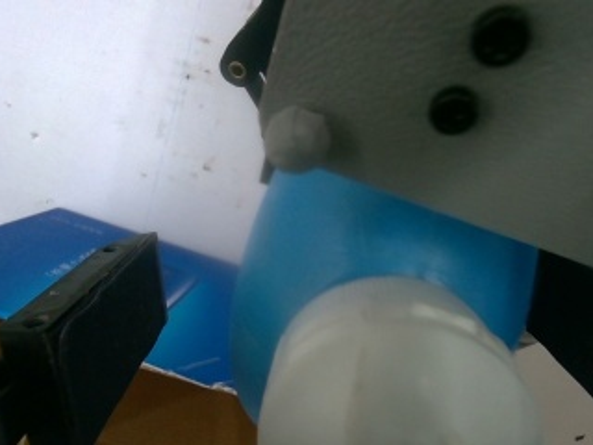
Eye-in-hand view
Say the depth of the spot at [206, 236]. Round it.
Somewhere near 15 in.
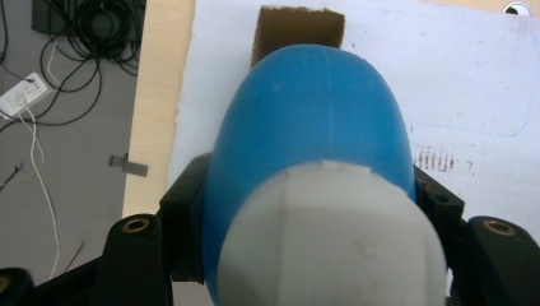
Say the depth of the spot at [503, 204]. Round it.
Somewhere near 19 in.
